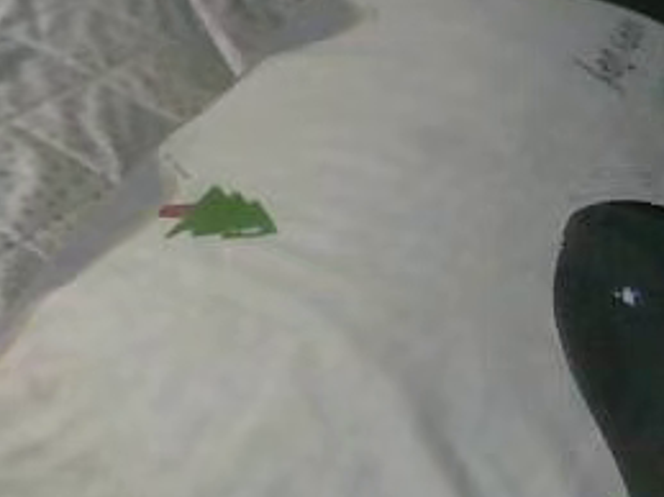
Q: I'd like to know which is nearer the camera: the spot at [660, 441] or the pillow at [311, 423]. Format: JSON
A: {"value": "spot at [660, 441]"}
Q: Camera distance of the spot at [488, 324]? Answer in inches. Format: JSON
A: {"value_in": 17.1}
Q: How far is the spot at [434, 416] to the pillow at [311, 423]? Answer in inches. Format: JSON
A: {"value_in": 1.8}
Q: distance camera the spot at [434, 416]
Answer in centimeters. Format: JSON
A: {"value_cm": 40.0}
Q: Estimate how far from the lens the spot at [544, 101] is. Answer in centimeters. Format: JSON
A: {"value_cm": 56.9}
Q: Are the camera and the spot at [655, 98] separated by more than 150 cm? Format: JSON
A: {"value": false}
